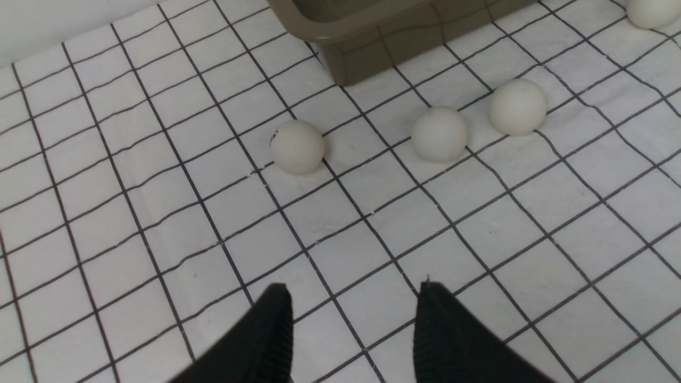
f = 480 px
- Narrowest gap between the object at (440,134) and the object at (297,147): 63 millimetres
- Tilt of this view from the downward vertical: 29 deg
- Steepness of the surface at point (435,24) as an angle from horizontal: 76 deg
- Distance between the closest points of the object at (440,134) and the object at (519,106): 26 millimetres
